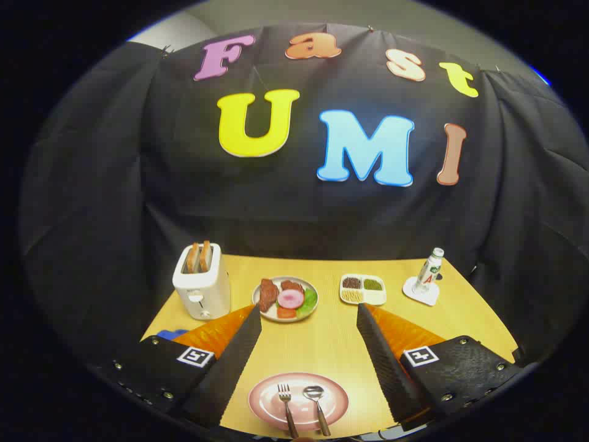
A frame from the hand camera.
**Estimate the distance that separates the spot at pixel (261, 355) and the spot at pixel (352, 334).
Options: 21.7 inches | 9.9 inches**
9.9 inches

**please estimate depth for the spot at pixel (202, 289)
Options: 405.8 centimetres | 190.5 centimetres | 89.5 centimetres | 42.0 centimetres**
42.0 centimetres

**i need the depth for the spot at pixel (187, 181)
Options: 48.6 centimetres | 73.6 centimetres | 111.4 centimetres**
73.6 centimetres

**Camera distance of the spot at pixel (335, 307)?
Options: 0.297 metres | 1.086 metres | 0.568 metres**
0.568 metres

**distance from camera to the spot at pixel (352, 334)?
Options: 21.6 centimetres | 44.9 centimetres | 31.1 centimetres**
44.9 centimetres

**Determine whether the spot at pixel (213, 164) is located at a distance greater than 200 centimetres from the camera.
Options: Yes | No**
No

